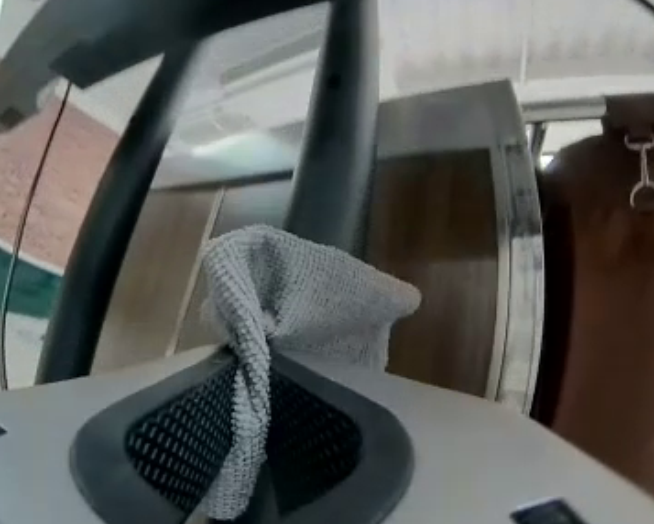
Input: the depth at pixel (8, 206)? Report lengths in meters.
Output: 1.980
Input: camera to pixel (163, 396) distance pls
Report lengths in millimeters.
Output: 72
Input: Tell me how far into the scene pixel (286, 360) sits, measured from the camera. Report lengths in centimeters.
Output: 10.6
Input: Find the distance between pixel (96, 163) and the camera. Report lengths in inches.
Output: 120.3
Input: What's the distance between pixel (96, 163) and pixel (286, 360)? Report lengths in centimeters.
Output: 475.1
